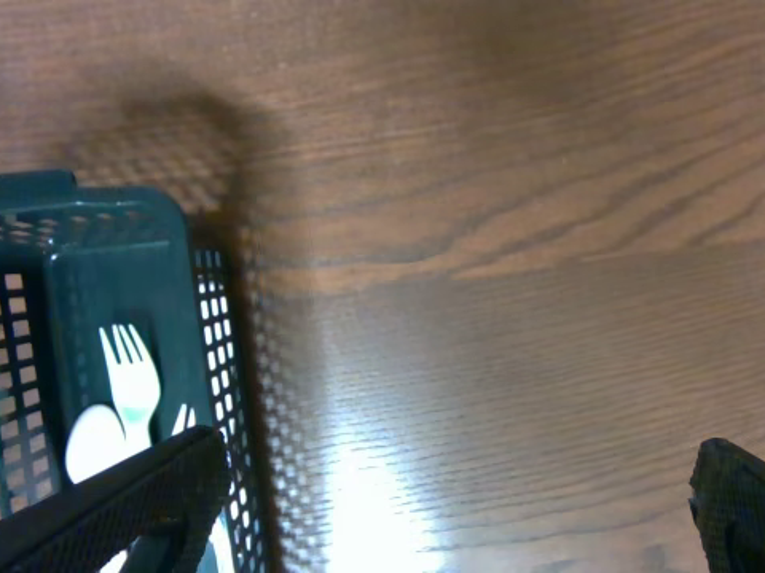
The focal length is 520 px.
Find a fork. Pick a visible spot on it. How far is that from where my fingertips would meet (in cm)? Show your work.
Where the fingertips would meet: at (454, 474), depth: about 9.5 cm
Fork: at (129, 365), depth: about 28.4 cm
Ahead = object depth - fingertip depth = 28.4 - 9.5 = 18.9 cm
Right of the fingertips: about -18.0 cm
Down from the fingertips: about 1.0 cm
Total distance = sqrt(ahead^2 + right^2 + down^2) = sqrt(18.9^2 + (-18.0)^2 + 1.0^2) = 26.1 cm
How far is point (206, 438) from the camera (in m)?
0.093
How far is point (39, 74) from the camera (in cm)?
28.6
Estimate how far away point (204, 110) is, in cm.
29.2
